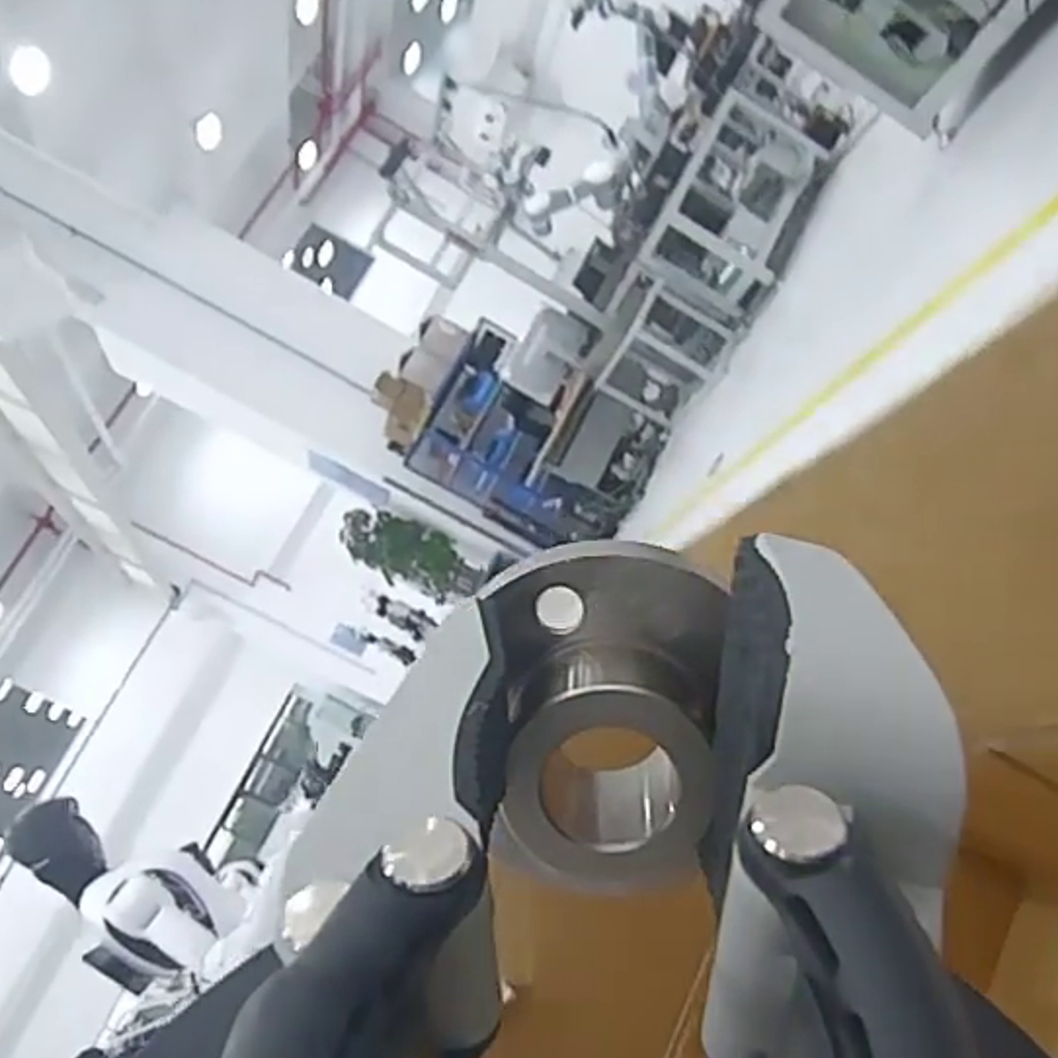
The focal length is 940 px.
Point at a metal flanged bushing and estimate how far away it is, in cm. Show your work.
Position in the image: (611, 633)
Opposite edges: (604, 545), (604, 891)
Span in pixels = 891 - 545 = 346 px
Actual span ≈ 4.5 cm
Distance = focal length * actual span / span in pixels = 940 * 4.5 / 346 = 12.2 cm
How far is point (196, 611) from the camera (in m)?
7.49
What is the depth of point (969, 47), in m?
3.29
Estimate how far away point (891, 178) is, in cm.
418.4
